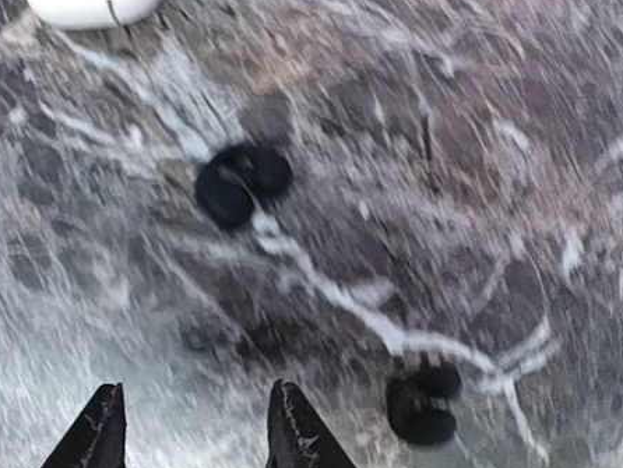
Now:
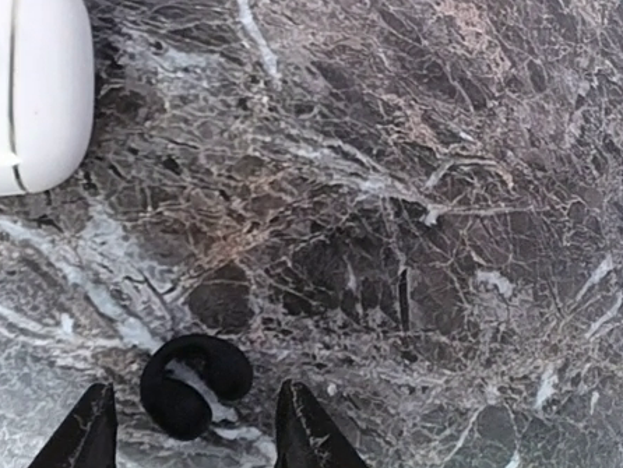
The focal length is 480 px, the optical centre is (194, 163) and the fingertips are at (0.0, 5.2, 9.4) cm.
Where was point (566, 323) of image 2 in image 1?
[587, 192]
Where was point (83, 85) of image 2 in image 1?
out of view
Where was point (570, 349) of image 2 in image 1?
[593, 219]
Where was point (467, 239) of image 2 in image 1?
[483, 93]
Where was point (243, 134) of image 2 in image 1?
out of view
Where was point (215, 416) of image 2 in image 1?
[258, 223]
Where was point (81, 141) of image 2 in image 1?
out of view
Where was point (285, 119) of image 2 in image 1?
out of view
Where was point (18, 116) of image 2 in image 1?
out of view
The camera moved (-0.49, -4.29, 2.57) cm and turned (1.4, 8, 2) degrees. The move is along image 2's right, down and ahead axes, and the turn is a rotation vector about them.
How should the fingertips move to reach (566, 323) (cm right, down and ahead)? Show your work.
Same point in image 1: (587, 192)
Lens distortion: too large to triangulate
Depth: about 11.7 cm
Right of the camera: about 12.1 cm
Down from the camera: about 5.2 cm
From the fingertips = (right, down, depth) - fingertips = (12.1, 5.2, 11.7) - (0.0, 5.2, 9.4) = (12.1, 0.0, 2.3) cm
If I closed now, would that point be between the fingertips? no
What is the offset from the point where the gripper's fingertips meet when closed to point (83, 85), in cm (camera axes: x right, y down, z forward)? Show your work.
Same point in image 1: out of view, so can't triangulate
Depth: about 10.0 cm
Right of the camera = (x - centre x) * depth / focal length = (83 - 194) * 10.0 / 480 = -2.3 cm
Down from the camera = (y - centre y) * depth / focal length = (85 - 163) * 10.0 / 480 = -1.6 cm
From the fingertips = (right, down, depth) - fingertips = (-2.3, -1.6, 10.0) - (0.0, 5.2, 9.4) = (-2.3, -6.8, 0.6) cm
If I closed now, would that point be between the fingertips? no
